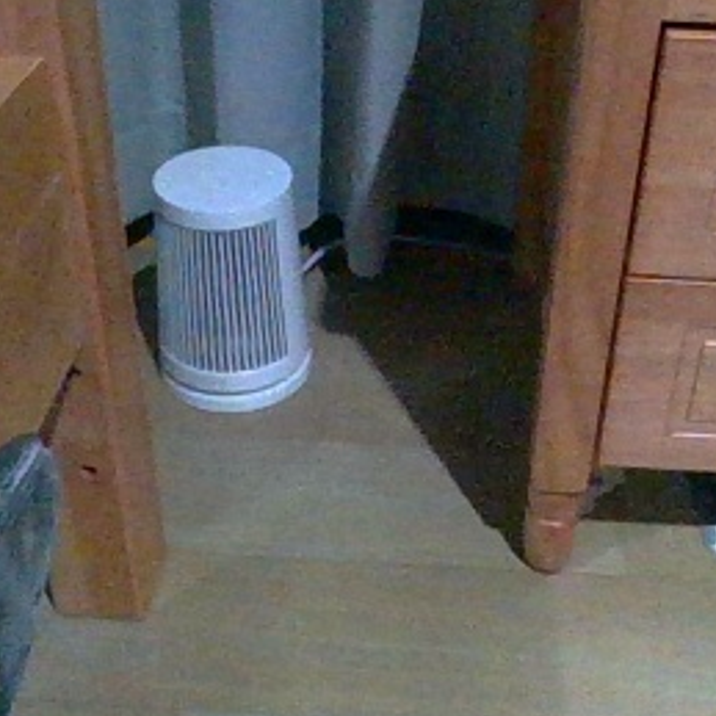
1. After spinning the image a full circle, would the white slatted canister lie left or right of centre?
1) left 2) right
1
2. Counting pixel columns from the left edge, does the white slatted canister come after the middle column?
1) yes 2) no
2
